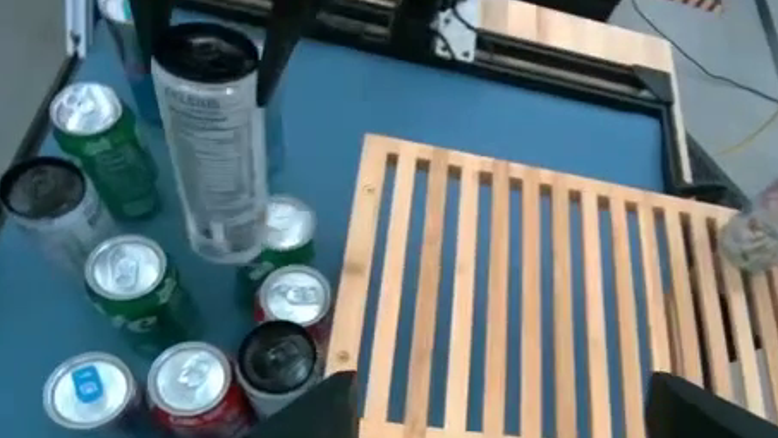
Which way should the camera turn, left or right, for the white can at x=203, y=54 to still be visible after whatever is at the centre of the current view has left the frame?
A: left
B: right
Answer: A
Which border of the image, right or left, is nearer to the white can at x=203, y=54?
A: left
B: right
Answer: A
